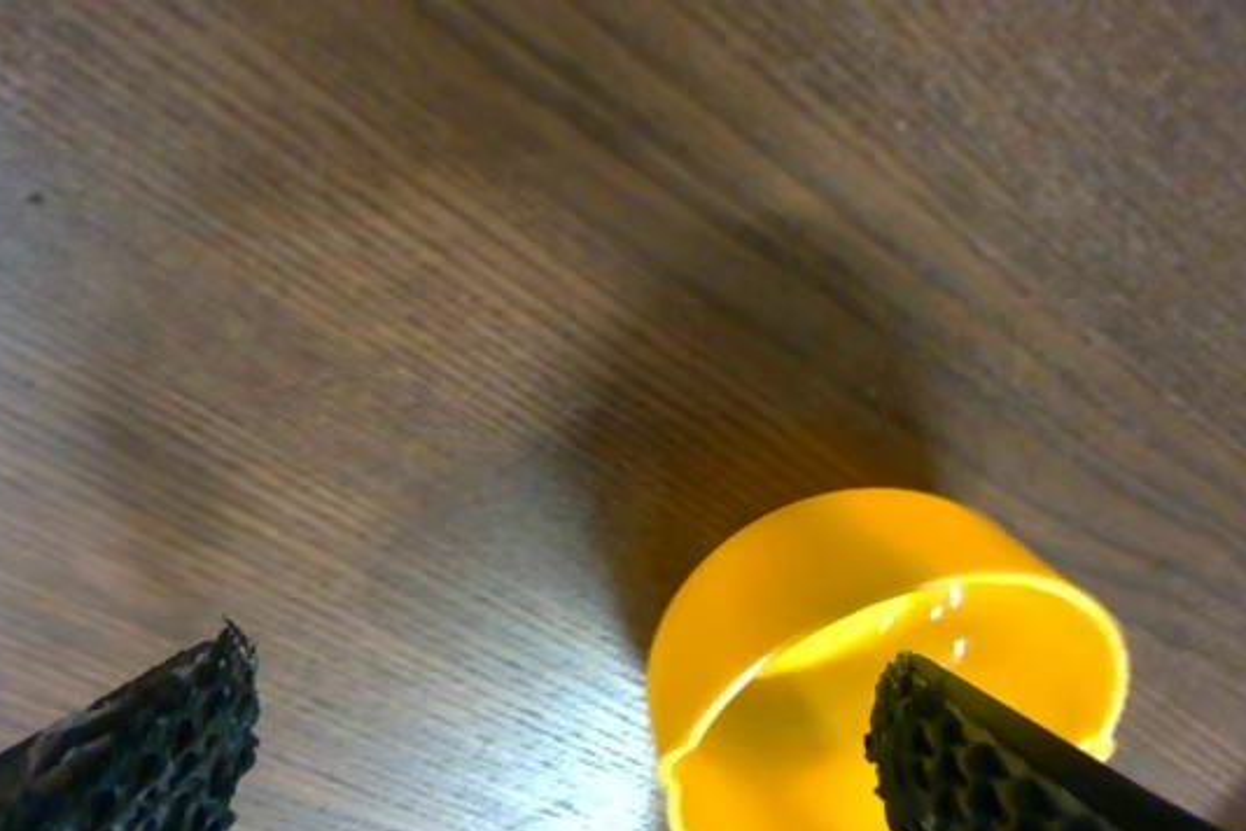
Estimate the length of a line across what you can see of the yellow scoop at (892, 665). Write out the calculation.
Actual span ≈ 6.3 cm
Opposite edges: (649, 665), (1128, 665)
Span in pixels = 1128 - 649 = 479 px
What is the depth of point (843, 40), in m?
0.10
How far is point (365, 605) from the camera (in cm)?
11.6
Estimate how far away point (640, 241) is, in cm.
10.6
